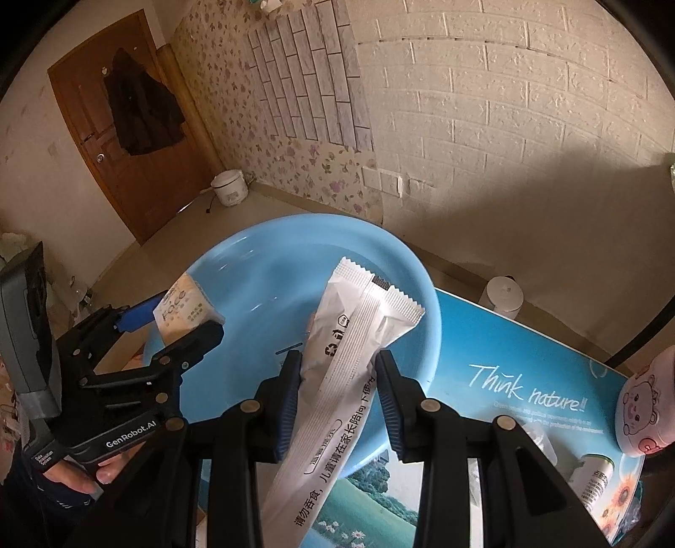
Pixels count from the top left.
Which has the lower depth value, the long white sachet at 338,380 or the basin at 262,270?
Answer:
long white sachet
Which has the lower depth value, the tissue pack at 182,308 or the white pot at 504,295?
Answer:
tissue pack
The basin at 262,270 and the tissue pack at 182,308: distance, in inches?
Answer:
4.9
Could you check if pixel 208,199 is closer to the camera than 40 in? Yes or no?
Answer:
no
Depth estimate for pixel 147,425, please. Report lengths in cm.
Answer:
9.0
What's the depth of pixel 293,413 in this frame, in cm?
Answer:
9.0
